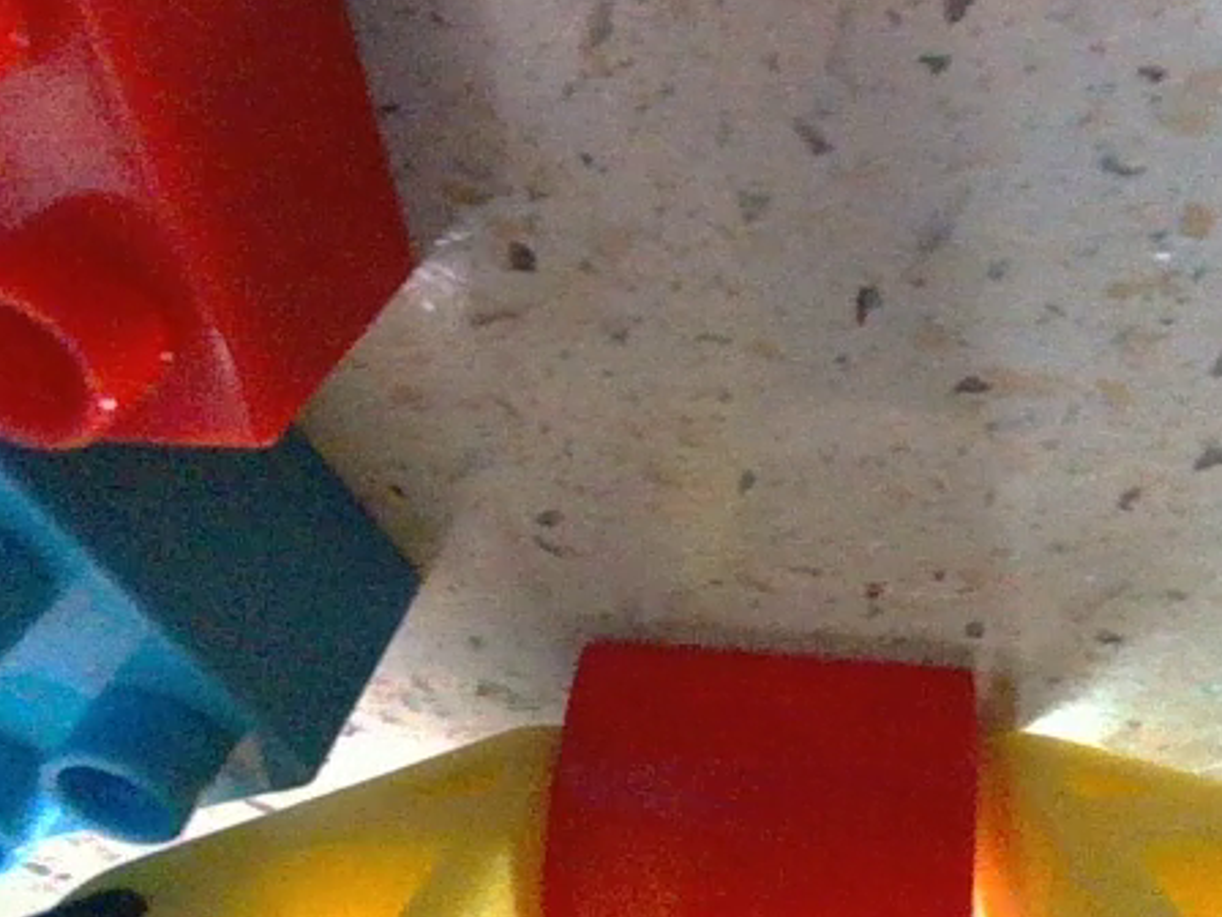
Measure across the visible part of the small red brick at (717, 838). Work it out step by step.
Physical size ≈ 3.1 cm
Endpoints: (547, 830), (974, 851)
Size in pixels = √((974 - 547)² + (851 - 830)²) = 428 px
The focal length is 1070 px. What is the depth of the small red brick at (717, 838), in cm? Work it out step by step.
Distance = focal length · physical size / size in pixels = 1070 · 3.1 / 428 = 7.8 cm
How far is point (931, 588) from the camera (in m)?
0.080
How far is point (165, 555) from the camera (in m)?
0.066
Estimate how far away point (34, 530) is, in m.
0.061
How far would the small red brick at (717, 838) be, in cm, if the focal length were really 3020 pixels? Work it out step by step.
Distance = focal length · physical size / size in pixels = 3020 · 3.1 / 428 = 21.9 cm
